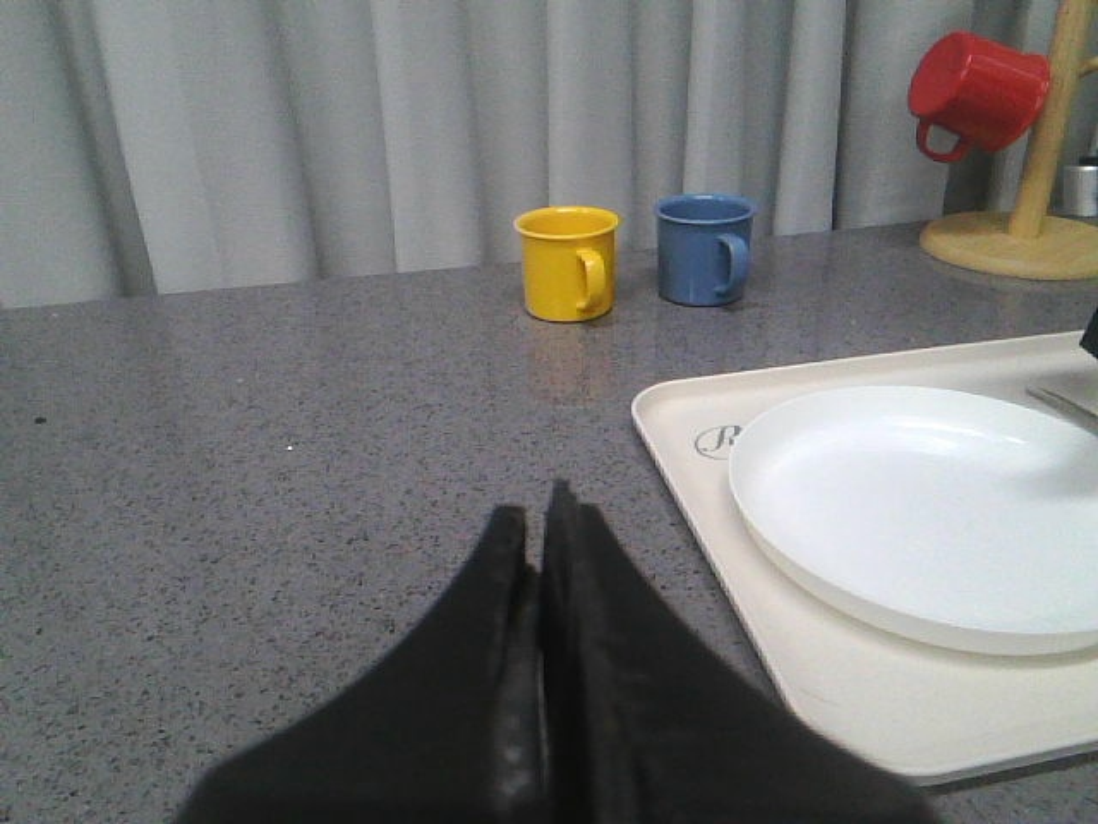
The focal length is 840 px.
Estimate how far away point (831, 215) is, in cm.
79.5
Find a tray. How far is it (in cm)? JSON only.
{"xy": [822, 689], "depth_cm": 30.1}
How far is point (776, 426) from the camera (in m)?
0.43
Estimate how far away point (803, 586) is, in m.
0.34
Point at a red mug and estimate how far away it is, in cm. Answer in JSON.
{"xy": [973, 91], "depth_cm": 61.7}
